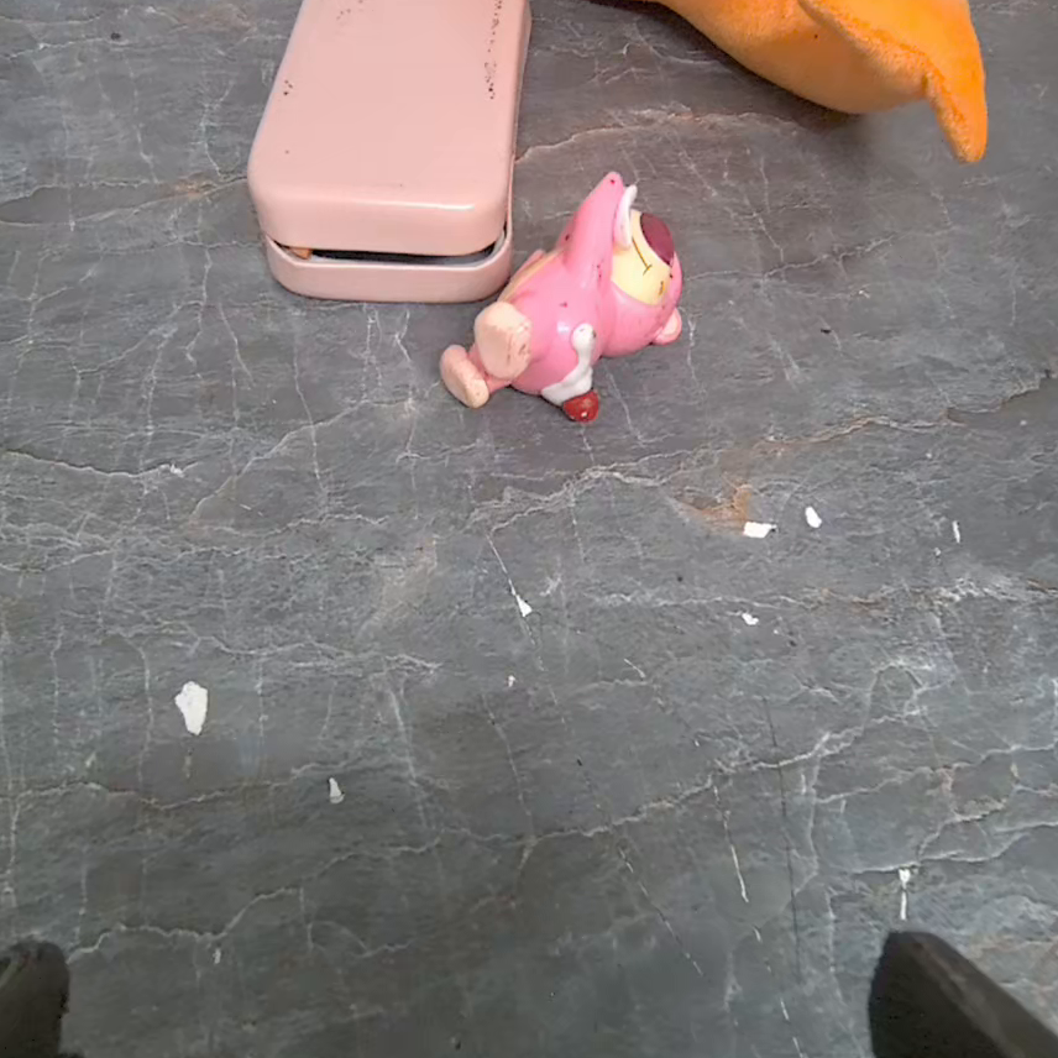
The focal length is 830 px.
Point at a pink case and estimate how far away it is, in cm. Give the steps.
Location: (380, 173)
Edge pixels: (272, 89), (517, 108)
Apparent span = √((517 − 272)² + (108 − 89)²) = 246 px
Physical span ≈ 6.8 cm
Distance = focal length × physical span ÷ apparent span = 830 × 6.8 ÷ 246 = 22.9 cm
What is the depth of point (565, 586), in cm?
18.3
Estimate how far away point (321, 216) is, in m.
0.205
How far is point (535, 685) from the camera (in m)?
0.171
